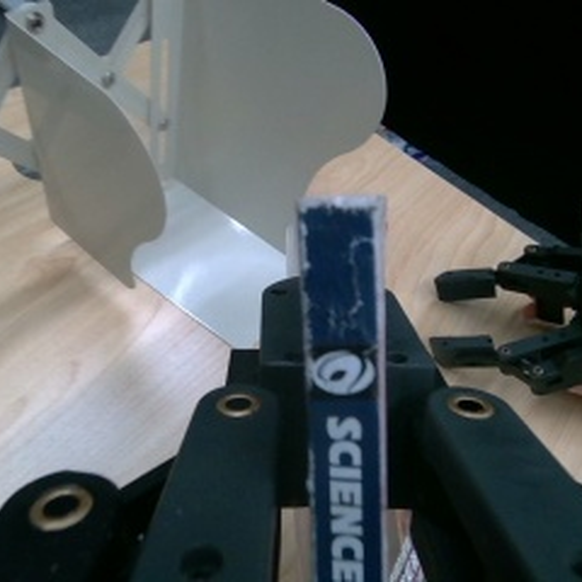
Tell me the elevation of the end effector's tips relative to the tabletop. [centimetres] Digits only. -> 19.2
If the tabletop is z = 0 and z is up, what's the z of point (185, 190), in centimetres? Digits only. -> 0.0
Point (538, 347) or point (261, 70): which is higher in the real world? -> point (261, 70)
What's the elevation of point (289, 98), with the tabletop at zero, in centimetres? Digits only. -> 11.6
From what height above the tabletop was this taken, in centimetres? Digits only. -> 28.4
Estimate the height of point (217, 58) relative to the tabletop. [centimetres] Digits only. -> 11.5
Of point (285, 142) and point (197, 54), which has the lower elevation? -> point (285, 142)
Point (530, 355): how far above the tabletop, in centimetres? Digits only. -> 4.9
